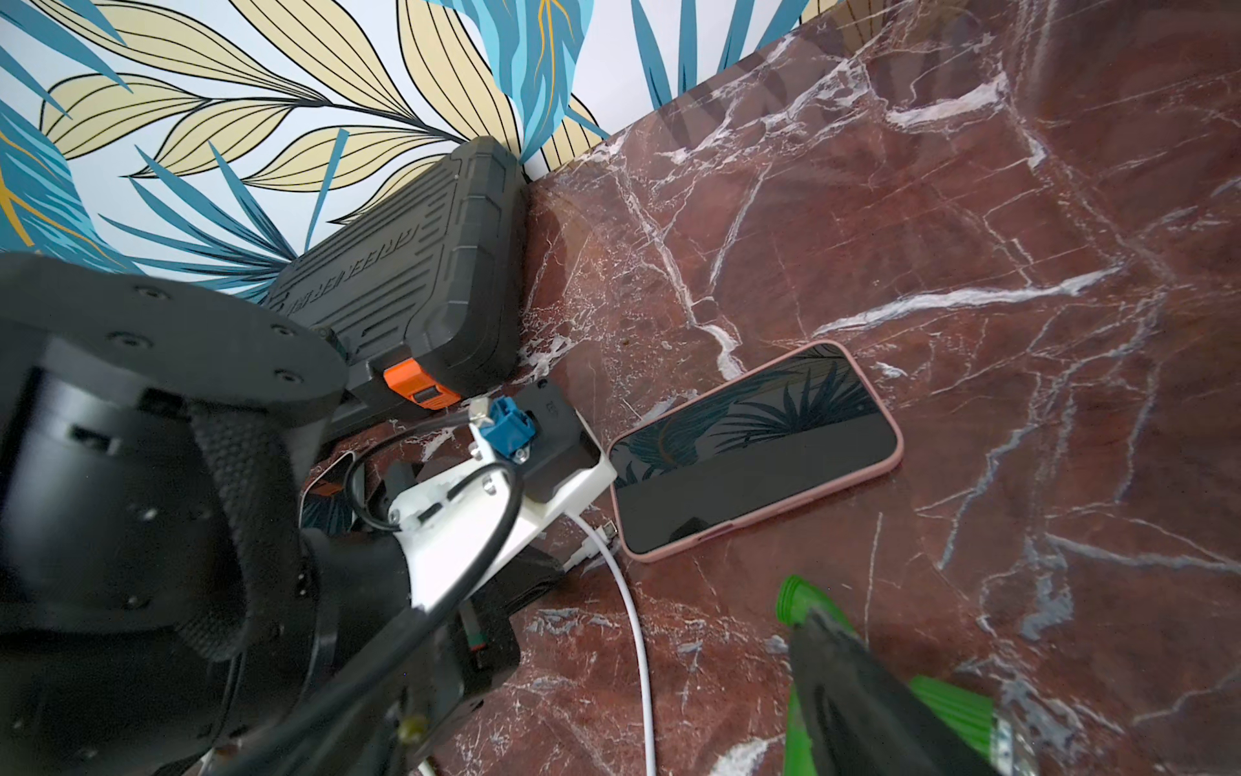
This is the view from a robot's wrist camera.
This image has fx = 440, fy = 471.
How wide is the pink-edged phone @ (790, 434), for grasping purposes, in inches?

3.0 inches.

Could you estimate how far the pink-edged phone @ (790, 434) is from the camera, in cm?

22.9 centimetres.

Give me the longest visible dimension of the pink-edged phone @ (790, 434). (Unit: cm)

15.0 centimetres.

